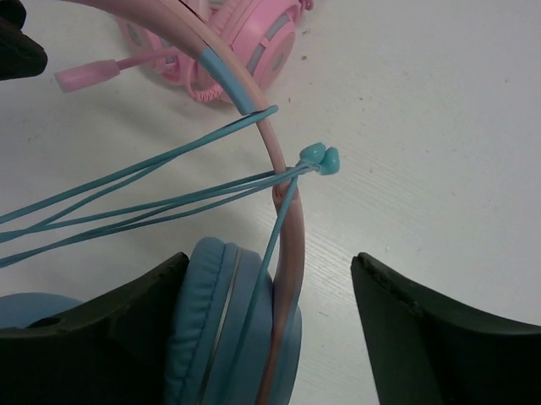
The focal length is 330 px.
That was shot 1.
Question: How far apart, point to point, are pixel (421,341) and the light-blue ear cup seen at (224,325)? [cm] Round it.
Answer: About 6 cm.

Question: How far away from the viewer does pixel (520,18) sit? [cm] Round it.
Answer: About 36 cm.

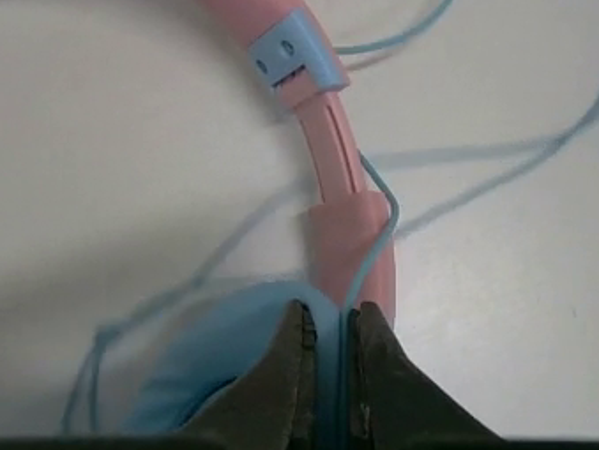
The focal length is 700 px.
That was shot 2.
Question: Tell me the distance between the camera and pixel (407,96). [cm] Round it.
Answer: About 22 cm.

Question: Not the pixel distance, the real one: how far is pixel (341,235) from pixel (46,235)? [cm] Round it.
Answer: About 9 cm.

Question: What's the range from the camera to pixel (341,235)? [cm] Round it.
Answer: About 21 cm.

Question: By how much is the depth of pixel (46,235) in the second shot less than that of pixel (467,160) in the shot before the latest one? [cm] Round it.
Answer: 14 cm.

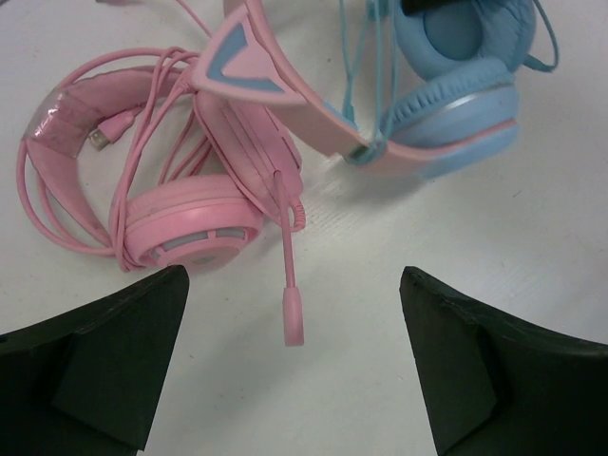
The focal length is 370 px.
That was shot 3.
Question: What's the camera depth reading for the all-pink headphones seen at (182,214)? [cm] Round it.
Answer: About 23 cm.

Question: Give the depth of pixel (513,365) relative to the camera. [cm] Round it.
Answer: About 7 cm.

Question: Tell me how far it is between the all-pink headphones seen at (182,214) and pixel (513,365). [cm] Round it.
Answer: About 21 cm.

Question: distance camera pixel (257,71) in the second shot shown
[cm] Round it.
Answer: About 22 cm.

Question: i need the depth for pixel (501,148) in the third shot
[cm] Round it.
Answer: About 22 cm.

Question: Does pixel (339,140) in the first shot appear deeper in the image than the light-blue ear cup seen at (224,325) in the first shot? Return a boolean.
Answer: True

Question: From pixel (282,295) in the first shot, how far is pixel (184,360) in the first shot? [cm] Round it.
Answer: About 4 cm.

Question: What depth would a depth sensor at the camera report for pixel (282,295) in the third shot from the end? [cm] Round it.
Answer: About 13 cm.

